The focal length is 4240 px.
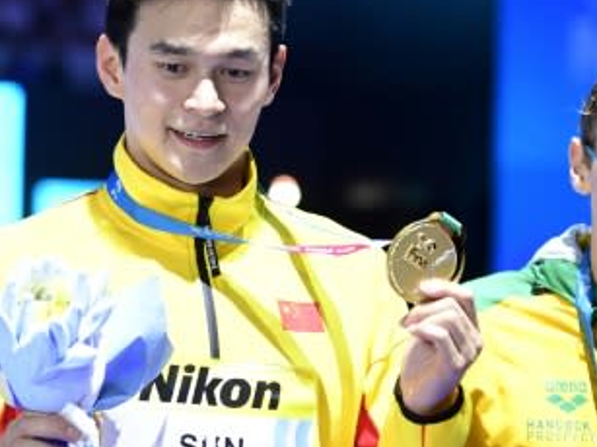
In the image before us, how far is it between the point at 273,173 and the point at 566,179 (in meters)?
3.22

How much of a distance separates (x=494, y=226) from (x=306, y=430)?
1985 centimetres

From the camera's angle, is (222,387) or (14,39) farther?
(14,39)

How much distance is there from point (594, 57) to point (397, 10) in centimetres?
1136

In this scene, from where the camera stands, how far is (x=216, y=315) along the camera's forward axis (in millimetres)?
5627

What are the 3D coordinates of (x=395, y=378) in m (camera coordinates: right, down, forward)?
(0.13, 0.20, 5.58)

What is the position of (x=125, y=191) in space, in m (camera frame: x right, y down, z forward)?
(-0.24, -0.04, 5.77)

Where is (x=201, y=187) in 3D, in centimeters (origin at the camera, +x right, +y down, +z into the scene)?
(-13, -5, 575)

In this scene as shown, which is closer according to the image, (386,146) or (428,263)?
(428,263)

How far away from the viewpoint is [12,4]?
3507cm

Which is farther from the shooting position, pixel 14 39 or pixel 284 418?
pixel 14 39

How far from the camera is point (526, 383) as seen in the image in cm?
627

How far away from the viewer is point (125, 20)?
5723 millimetres

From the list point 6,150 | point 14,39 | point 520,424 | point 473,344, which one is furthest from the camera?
point 14,39

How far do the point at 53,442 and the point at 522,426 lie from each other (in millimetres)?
1412

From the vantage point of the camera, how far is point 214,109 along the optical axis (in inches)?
218

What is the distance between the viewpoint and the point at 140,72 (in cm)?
565

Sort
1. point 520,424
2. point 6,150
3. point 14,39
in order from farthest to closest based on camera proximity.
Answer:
point 14,39
point 6,150
point 520,424

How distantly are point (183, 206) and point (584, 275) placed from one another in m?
0.97

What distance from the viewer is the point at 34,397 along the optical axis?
4854 millimetres

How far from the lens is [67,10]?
35.4 meters

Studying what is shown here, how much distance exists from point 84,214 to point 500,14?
65.6ft

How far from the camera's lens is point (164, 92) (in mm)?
5597
